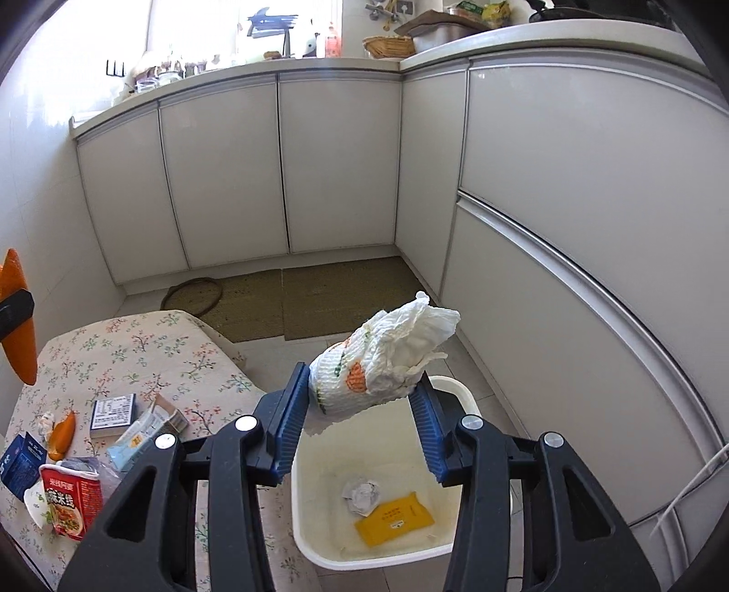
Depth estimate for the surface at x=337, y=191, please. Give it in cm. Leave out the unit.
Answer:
90.6
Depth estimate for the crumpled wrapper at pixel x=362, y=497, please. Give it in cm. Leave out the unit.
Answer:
40.3
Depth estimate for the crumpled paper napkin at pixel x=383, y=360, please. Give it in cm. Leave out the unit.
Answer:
9.8
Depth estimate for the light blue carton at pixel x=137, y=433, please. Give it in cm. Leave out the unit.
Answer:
23.6
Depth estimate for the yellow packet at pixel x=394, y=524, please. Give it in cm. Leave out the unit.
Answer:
37.0
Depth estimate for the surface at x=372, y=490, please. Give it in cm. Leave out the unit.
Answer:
41.5
